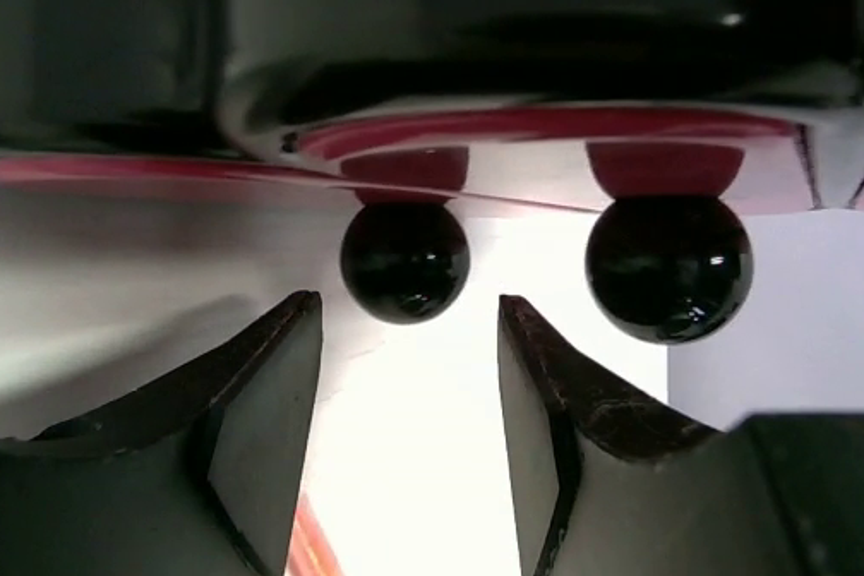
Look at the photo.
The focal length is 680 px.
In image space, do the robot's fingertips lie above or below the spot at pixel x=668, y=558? above
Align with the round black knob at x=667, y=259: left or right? right
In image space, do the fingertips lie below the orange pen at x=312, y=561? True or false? false
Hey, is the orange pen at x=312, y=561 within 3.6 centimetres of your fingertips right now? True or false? false
